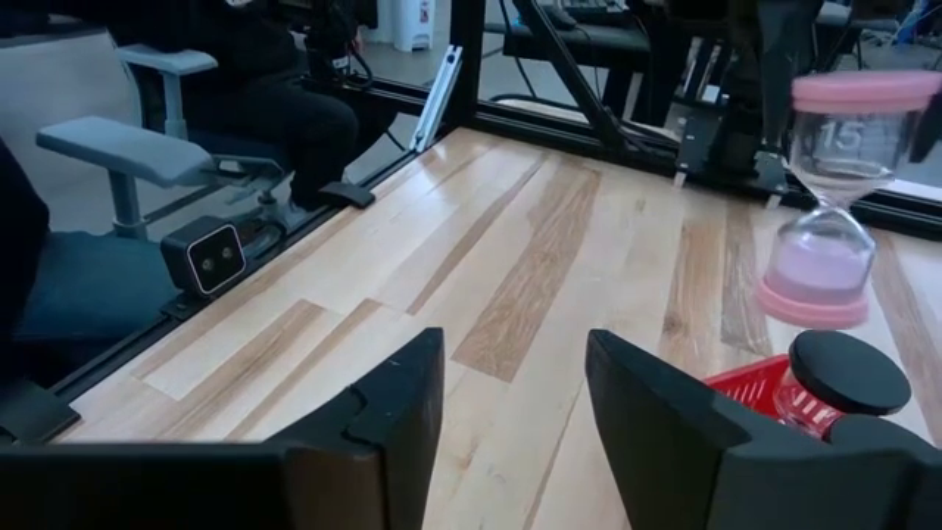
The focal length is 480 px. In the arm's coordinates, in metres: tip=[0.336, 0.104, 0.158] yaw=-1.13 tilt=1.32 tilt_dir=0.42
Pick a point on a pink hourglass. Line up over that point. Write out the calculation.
Pink hourglass: pixel (833, 199)
Where the gripper would land: below the image
Error right in the image ≈ 0.123 m
Error up in the image ≈ 0.078 m
Image right, in the arm's axes = (cos(yaw), sin(yaw)) = (cos(-1.13), sin(-1.13)) = (0.427, -0.904)
Image up, in the arm's axes = (-sin(yaw), cos(yaw)) = (0.904, 0.427)
Move = error right × image right + error up × image up = 0.123 × (0.427, -0.904) + 0.078 × (0.904, 0.427) = (0.123, -0.078) m
Goal = tip + move = (0.336, 0.104) + (0.123, -0.078) = (0.459, 0.026) m
Length of the move = √(0.123² + (-0.078)²) = 0.146 m
Lined up before moving (within 0.02 m)? 0.146 ≥ 0.02, so no
